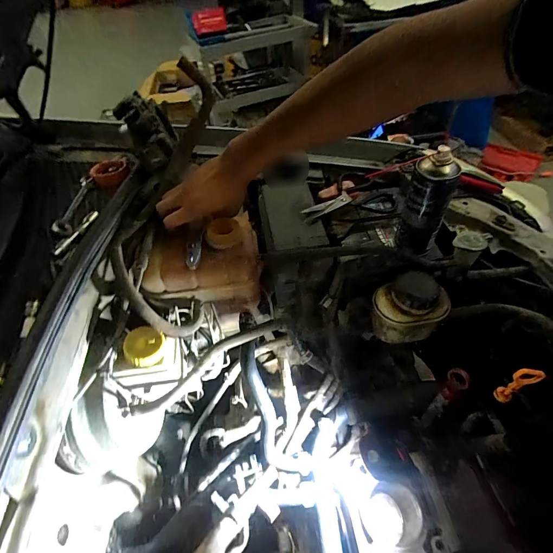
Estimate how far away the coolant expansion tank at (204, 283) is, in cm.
54.1
